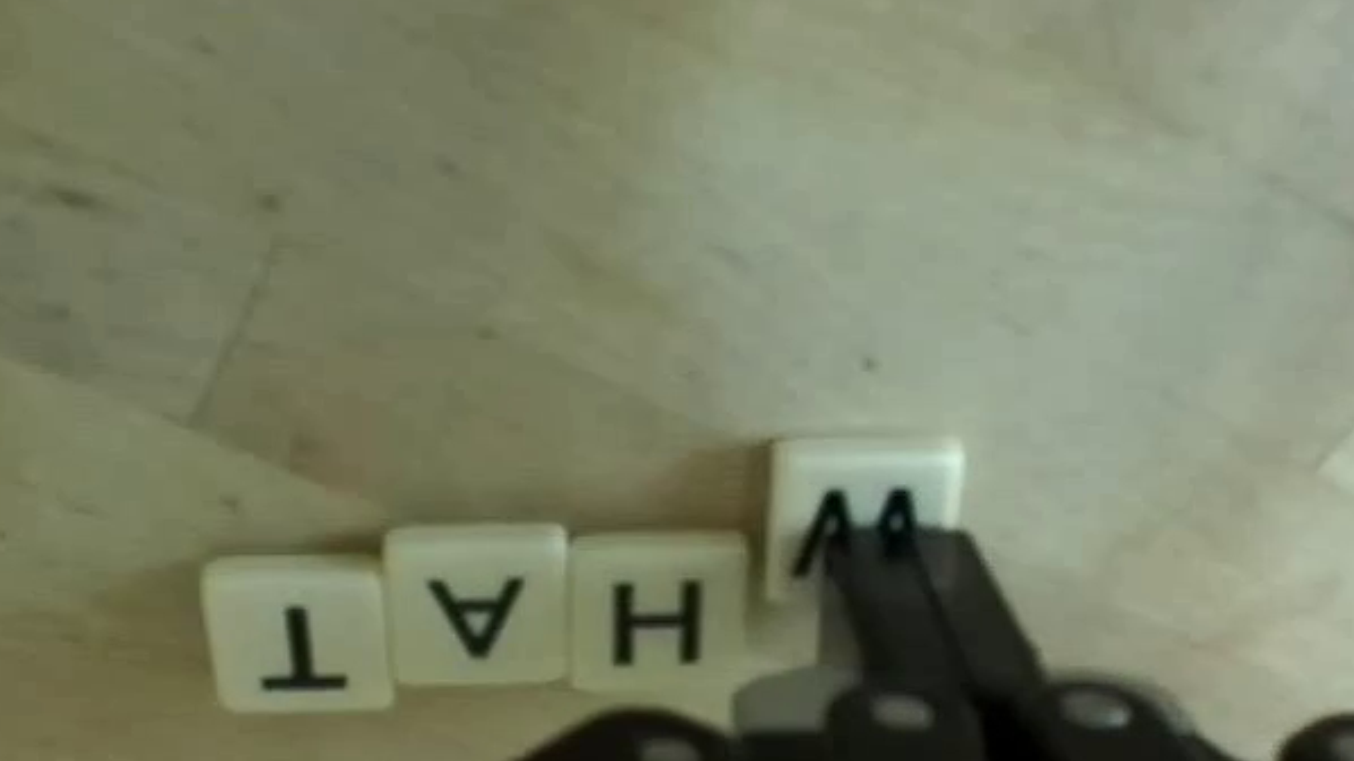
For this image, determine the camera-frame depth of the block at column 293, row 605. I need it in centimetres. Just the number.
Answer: 17.1
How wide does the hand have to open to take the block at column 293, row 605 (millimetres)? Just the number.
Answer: 18
